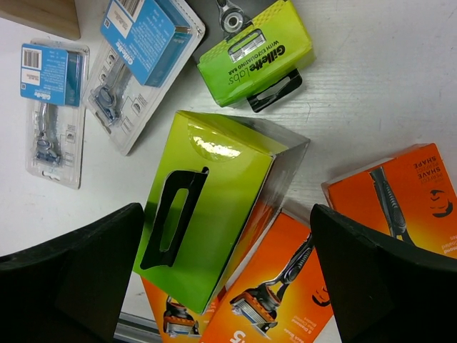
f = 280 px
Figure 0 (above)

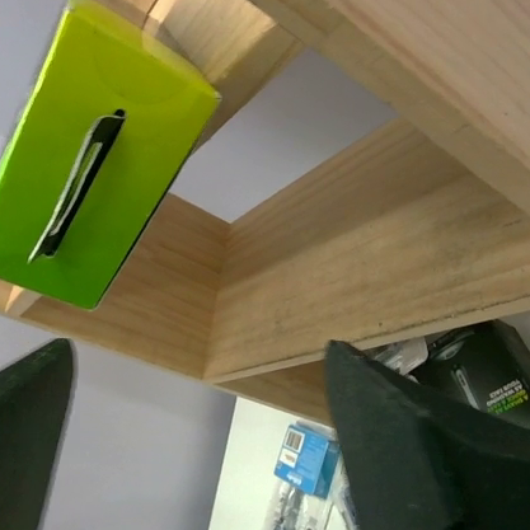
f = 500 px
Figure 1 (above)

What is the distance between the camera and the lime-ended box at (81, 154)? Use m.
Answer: About 0.164m from the camera.
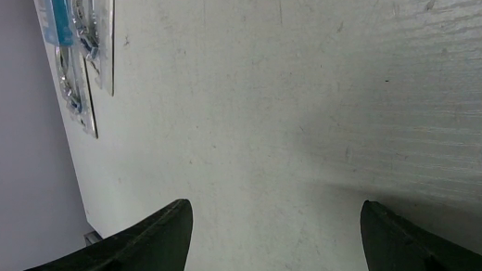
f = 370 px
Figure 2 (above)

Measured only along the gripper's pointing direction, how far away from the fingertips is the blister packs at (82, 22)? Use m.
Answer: The blister packs at (82, 22): 0.260m.
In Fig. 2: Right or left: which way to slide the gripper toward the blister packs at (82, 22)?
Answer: Left, judging by the image.
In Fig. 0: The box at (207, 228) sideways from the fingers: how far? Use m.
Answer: Maybe 0.007m left.
